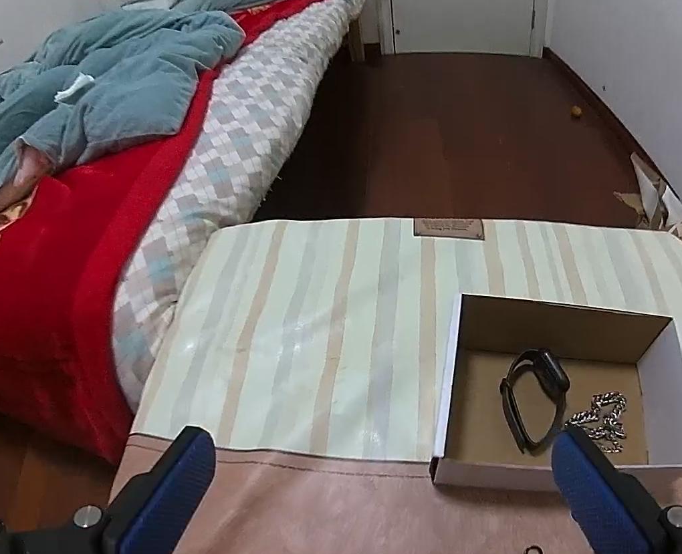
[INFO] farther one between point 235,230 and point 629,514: point 235,230
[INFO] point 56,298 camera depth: 36.8 centimetres
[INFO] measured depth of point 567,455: 8.8 centimetres
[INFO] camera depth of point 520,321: 27.7 centimetres
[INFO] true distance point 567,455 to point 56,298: 46.4 centimetres
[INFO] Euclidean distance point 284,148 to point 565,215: 83.4 centimetres
